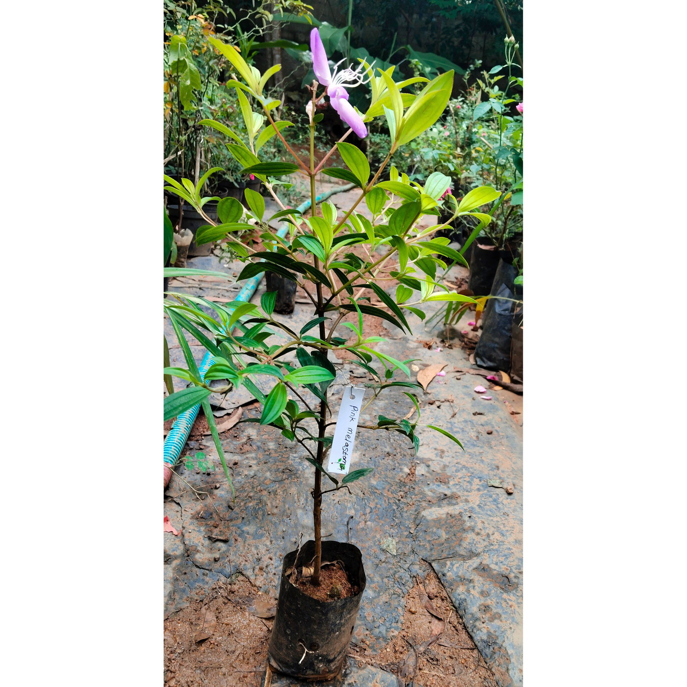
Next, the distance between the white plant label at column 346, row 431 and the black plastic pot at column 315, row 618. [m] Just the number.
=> 0.284
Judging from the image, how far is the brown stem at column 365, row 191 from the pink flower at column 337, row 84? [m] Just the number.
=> 0.106
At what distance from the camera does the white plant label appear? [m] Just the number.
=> 0.814
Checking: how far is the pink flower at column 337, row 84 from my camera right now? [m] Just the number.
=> 0.665
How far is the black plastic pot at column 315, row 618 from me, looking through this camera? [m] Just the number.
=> 0.909
